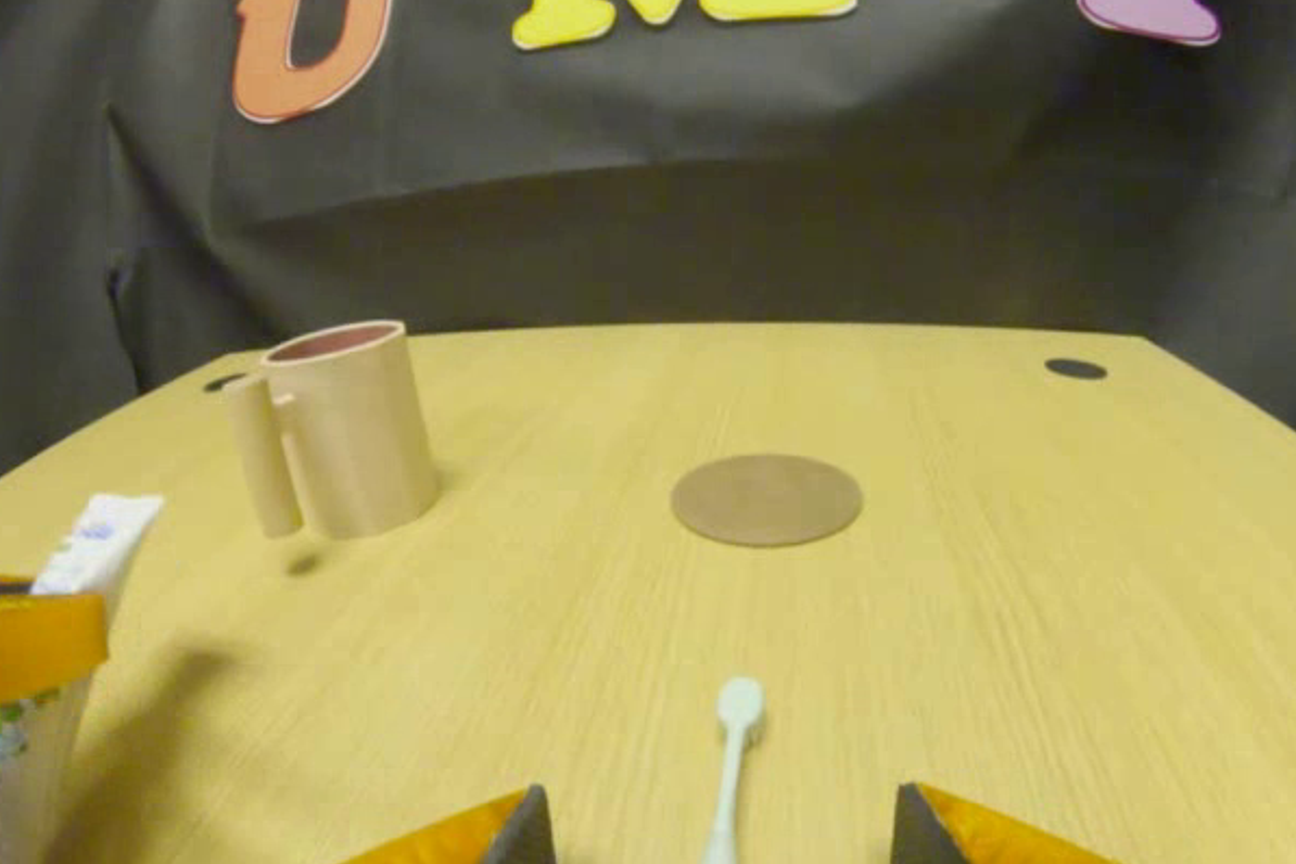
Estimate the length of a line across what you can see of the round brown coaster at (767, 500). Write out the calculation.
Real size ≈ 8.8 cm
Opposite edges: (671, 501), (862, 501)
Size in pixels = 862 − 671 = 191 px
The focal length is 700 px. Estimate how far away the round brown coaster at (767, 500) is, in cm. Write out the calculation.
Distance from the camera = focal length × real size ÷ size in pixels = 700 × 8.8 ÷ 191 = 32.3 cm
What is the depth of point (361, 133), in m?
0.601
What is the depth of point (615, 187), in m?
0.621
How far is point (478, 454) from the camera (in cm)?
38.1
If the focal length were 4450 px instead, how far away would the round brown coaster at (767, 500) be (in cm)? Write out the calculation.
Distance from the camera = focal length × real size ÷ size in pixels = 4450 × 8.8 ÷ 191 = 205.0 cm
